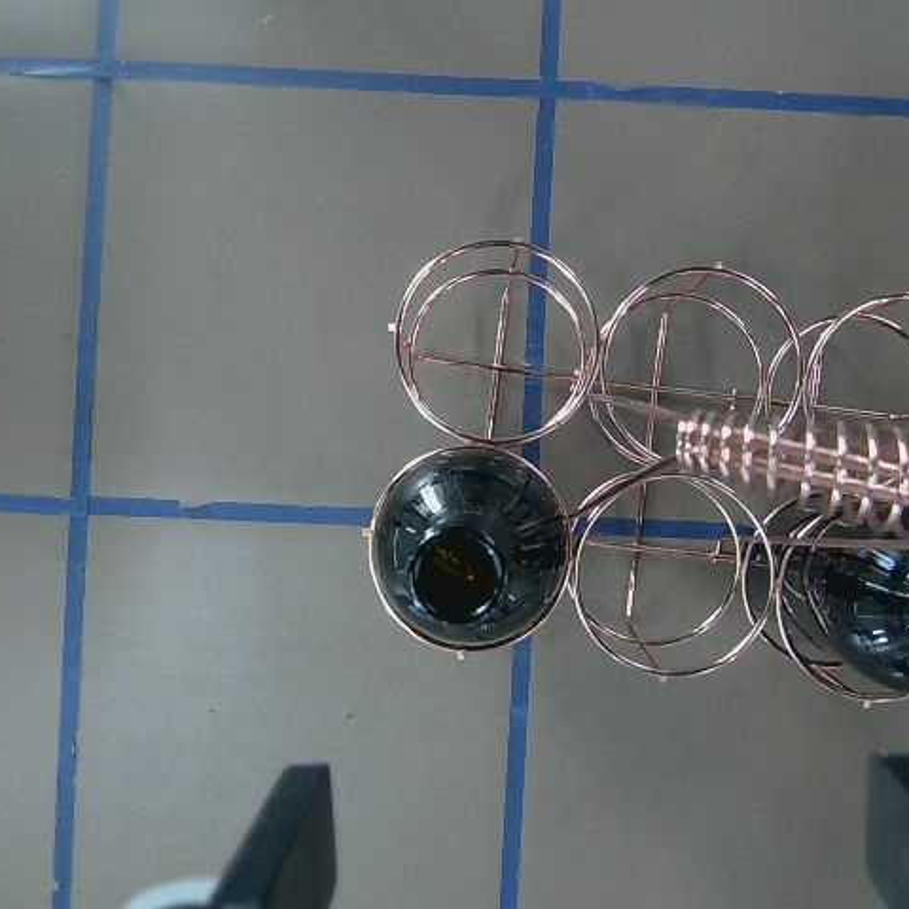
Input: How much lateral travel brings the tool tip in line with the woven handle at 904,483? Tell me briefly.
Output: Approximately 5.6 centimeters to the right.
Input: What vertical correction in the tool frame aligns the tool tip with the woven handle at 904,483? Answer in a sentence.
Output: Go 5.4 centimeters up.
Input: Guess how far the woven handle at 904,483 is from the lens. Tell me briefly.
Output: Estimated at 15.9 centimeters.
